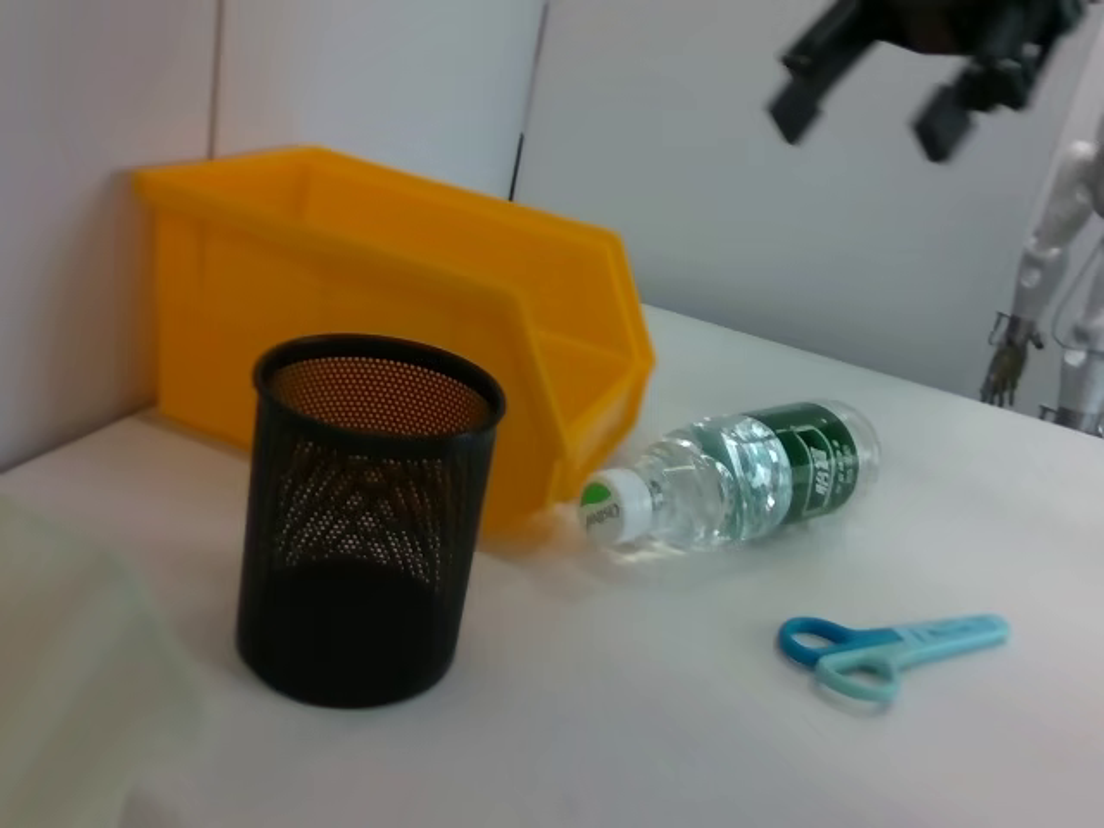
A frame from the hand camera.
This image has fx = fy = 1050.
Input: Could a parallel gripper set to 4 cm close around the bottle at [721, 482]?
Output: No
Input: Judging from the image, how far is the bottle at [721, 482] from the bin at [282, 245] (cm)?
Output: ~21.6 cm
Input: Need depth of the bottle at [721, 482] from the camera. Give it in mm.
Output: ~470 mm
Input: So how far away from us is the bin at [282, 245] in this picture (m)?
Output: ~0.441 m
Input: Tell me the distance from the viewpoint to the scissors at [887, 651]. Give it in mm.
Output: ~433 mm
